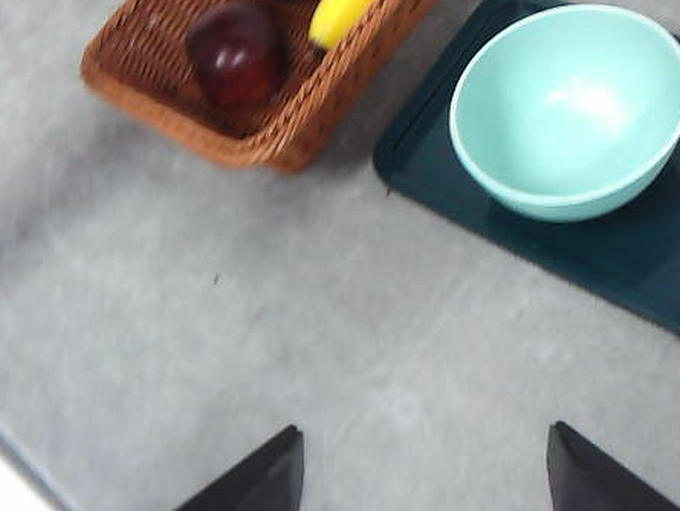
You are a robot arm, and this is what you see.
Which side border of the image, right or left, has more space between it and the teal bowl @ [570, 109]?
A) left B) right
A)

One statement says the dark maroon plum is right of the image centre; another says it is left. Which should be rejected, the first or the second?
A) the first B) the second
A)

